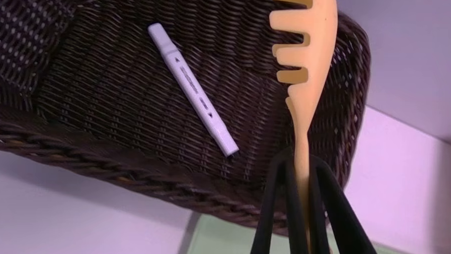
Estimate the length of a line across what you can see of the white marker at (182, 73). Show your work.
True size ≈ 14.8 cm
Edge pixels: (152, 24), (232, 154)
Size in pixels = sqrt((232 - 152)^2 + (154 - 24)^2) = 153 px
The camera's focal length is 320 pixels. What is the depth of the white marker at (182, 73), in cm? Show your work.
Distance from the camera = focal length * true size / size in pixels = 320 * 14.8 / 153 = 31.0 cm
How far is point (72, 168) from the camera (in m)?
0.195
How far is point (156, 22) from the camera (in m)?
0.323
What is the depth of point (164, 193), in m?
0.213
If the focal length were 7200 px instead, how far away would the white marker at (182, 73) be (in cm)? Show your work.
Distance from the camera = focal length * true size / size in pixels = 7200 * 14.8 / 153 = 696.5 cm
